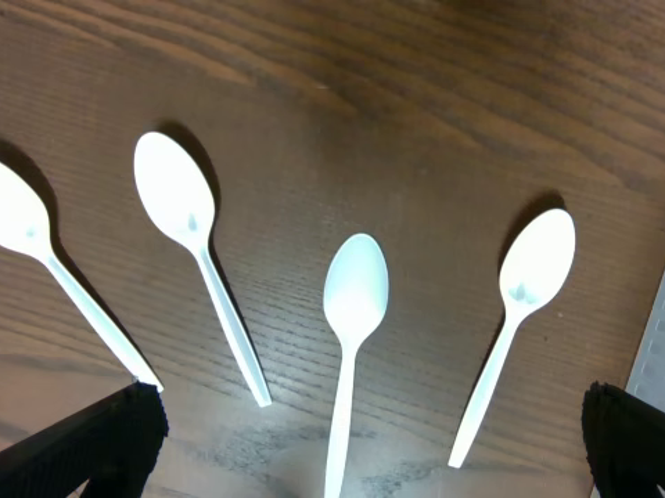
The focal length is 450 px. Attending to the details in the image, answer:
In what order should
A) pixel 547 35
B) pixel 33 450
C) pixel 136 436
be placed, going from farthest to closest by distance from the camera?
1. pixel 547 35
2. pixel 136 436
3. pixel 33 450

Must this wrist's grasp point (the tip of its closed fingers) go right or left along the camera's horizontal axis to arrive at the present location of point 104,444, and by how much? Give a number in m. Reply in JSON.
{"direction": "left", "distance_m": 0.045}

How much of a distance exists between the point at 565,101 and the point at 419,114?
0.09m

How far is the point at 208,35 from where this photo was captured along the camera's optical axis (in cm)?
25.5

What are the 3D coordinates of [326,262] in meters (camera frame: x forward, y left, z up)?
(0.265, 0.003, -0.008)

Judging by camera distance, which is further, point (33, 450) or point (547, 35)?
point (547, 35)

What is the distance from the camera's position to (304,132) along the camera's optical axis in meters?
0.26

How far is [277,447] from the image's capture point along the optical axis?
0.915 ft

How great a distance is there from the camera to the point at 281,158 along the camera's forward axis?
26.0 centimetres

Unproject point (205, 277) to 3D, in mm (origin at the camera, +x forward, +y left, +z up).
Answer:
(267, 73, -16)

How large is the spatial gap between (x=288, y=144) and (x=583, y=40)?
0.18 metres

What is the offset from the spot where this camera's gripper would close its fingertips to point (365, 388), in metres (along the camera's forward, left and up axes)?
(0.177, -0.014, -0.050)

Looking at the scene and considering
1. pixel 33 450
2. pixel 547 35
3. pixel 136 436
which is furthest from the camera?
pixel 547 35

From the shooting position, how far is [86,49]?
0.26 metres

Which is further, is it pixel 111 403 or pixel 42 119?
pixel 42 119

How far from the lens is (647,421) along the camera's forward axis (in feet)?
0.23

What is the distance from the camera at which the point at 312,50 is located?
25.2cm

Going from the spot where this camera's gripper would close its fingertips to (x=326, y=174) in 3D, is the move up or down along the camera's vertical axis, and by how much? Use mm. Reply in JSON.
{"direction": "up", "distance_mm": 76}

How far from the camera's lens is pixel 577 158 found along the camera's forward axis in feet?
0.82

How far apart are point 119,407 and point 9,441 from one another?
0.891 ft

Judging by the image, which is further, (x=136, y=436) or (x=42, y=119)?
(x=42, y=119)

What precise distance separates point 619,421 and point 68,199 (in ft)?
0.94

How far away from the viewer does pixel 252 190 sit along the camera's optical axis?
0.26 m

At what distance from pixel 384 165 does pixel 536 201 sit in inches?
3.62

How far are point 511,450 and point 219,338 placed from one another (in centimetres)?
19.3

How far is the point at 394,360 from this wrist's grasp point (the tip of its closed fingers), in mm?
180

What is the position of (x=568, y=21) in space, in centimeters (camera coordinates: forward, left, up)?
(24.3, -13.4, 12.9)
